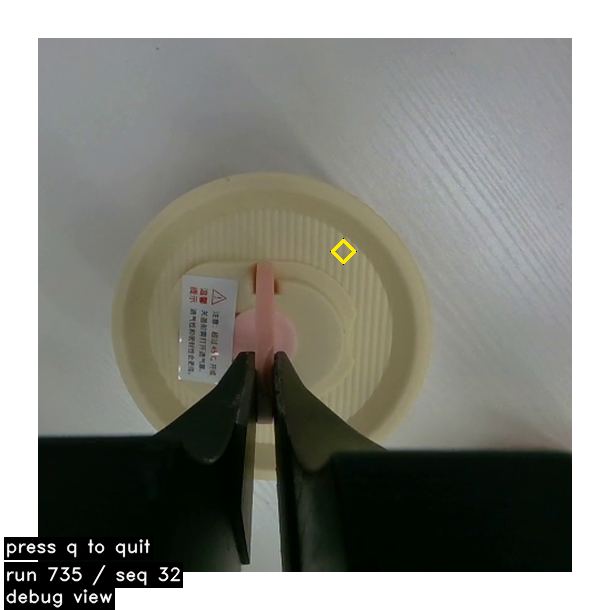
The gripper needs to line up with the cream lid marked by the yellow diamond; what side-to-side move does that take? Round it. 3cm to the right
